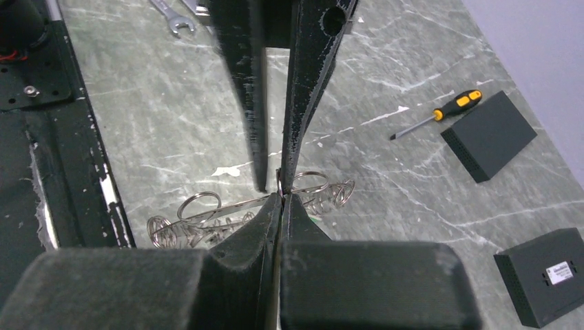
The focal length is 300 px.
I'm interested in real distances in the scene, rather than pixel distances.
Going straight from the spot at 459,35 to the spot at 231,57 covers 62 centimeters.
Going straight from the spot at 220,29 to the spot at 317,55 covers 4 centimeters.
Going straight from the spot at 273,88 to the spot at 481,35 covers 47 centimeters.
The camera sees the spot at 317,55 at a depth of 11 centimeters.
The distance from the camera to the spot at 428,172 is 46 centimeters.
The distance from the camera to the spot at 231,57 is 11 centimeters.
